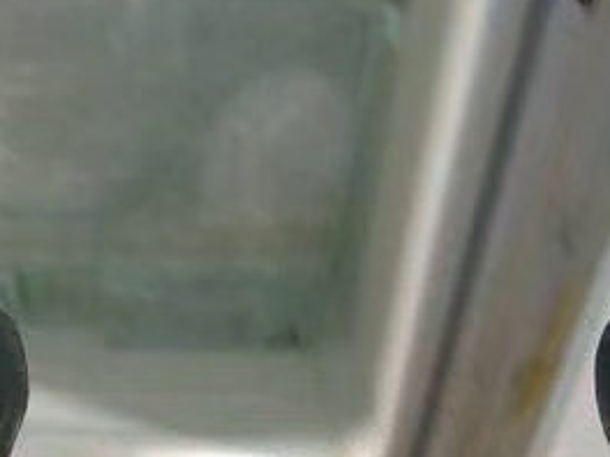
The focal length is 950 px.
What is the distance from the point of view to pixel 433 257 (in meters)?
0.355

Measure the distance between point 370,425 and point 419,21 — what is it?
18.3 cm

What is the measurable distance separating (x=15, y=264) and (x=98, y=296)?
0.044 m

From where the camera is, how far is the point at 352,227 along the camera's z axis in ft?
1.467

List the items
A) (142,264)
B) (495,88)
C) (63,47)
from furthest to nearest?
(142,264) → (63,47) → (495,88)

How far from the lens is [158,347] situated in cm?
48.7

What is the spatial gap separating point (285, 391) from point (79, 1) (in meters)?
0.214

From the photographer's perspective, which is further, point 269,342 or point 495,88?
point 269,342

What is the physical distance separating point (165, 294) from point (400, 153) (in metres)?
0.151

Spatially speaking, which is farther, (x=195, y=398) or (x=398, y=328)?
(x=195, y=398)

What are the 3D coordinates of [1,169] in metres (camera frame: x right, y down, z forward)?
(-0.138, -0.026, 0.420)

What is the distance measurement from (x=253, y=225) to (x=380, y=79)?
96 mm

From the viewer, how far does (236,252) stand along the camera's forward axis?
1.507ft

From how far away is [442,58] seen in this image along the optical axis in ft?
1.107

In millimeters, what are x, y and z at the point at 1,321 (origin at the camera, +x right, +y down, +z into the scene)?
(-32, 10, 97)

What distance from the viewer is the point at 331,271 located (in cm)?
46.9

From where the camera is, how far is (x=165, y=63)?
1.296ft

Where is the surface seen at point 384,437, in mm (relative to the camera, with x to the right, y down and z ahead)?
(36, 95, 418)

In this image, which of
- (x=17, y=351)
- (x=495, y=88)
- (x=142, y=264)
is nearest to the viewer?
(x=17, y=351)

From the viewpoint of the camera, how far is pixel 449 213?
1.111 ft

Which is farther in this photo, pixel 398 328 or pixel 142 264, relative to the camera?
pixel 142 264

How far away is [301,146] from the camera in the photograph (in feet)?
1.395

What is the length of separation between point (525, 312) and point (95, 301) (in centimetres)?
23.8
